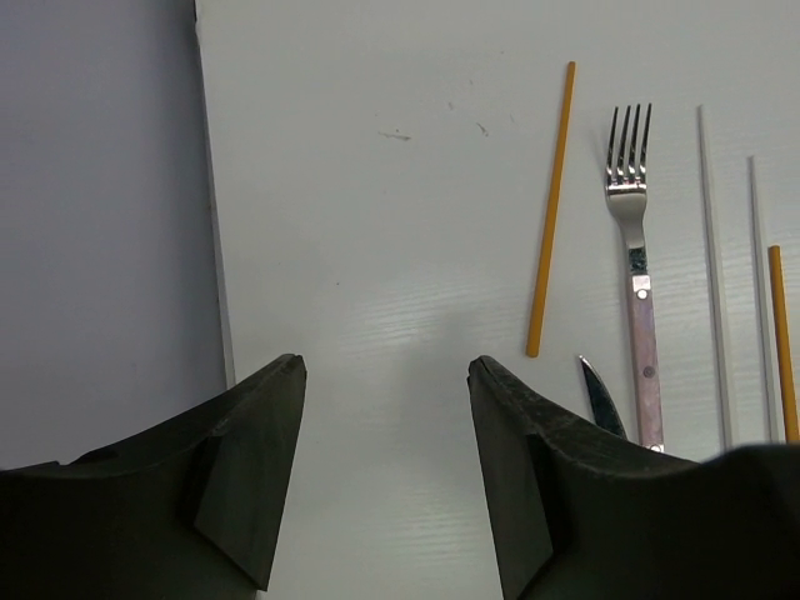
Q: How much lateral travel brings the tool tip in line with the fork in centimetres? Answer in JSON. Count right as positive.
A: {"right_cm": 14.4}
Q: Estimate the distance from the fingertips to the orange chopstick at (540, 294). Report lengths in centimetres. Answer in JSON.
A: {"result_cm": 17.8}
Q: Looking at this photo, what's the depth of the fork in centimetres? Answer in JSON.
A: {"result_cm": 29.9}
